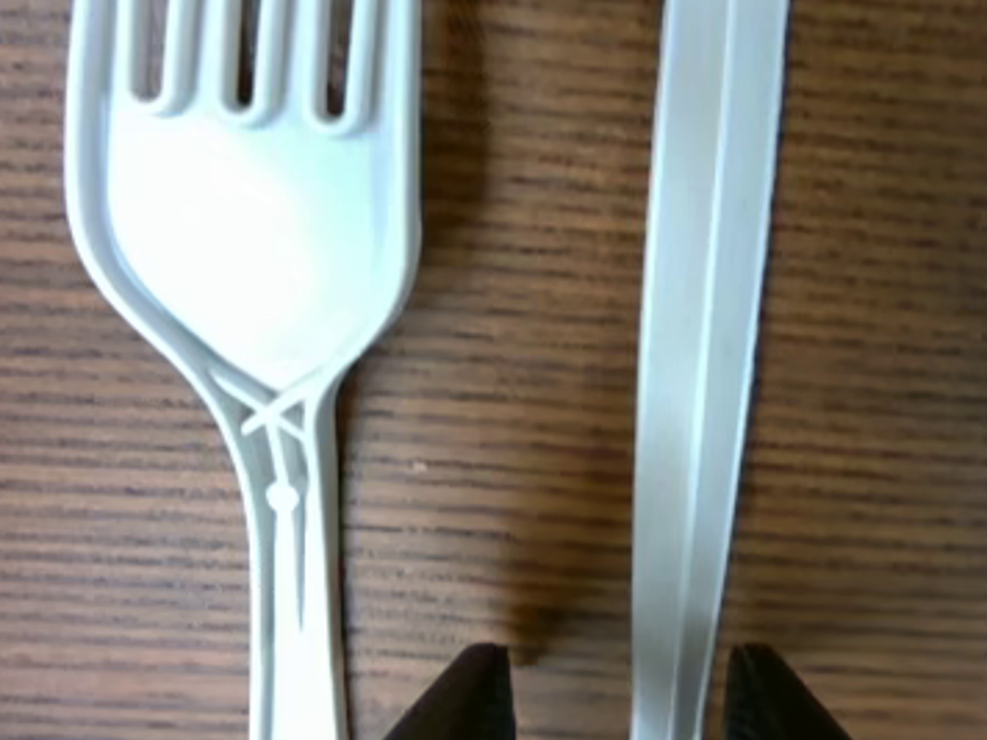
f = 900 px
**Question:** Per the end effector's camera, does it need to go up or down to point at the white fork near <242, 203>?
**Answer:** up

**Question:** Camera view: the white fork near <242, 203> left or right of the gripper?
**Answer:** left

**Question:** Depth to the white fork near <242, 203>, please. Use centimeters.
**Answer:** 7.3 cm

